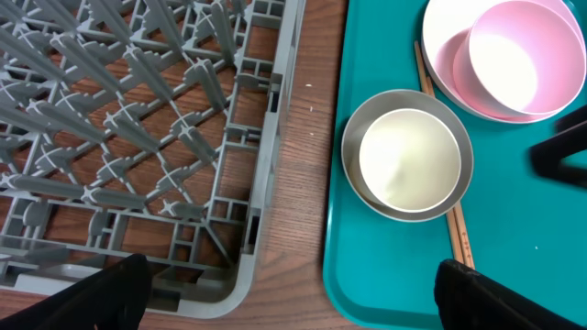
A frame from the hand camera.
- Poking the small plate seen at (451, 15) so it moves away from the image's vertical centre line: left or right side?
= left
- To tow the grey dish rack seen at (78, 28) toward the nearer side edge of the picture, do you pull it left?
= yes
